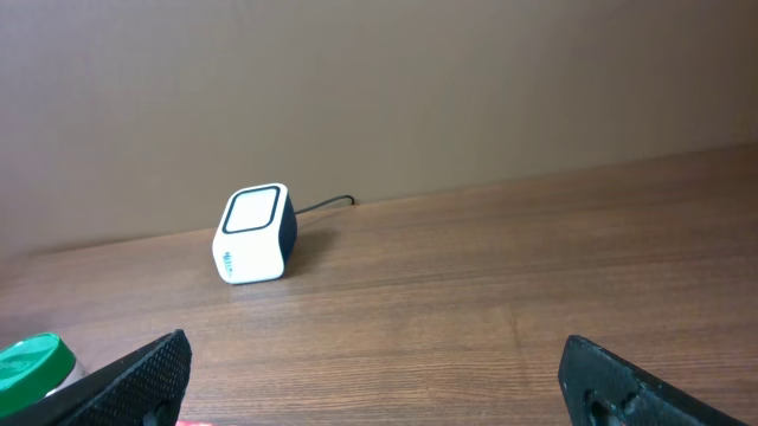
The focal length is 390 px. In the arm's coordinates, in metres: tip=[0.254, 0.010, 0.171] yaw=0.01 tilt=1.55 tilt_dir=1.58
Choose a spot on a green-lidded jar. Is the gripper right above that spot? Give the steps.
Green-lidded jar: pixel (40, 368)
Going straight down, the gripper lands: below the picture
Gap right in the picture ≈ -0.281 m
Gap up in the picture ≈ 0.137 m
Picture right, in the arm's axes = (cos(yaw), sin(yaw)) = (cos(0.01), sin(0.01)) = (1.000, 0.010)
Picture up, in the arm's axes = (-sin(yaw), cos(yaw)) = (-0.010, 1.000)
Move = gap right * picture right + gap up * picture up = -0.281 * (1.000, 0.010) + 0.137 * (-0.010, 1.000) = (-0.282, 0.134) m
Goal = tip + move = (0.254, 0.010) + (-0.282, 0.134) = (-0.028, 0.144) m
Length of the move = sqrt((-0.282)^2 + 0.134^2) = 0.312 m
Lined up (within 0.02 m)? 0.312 >= 0.02, so no
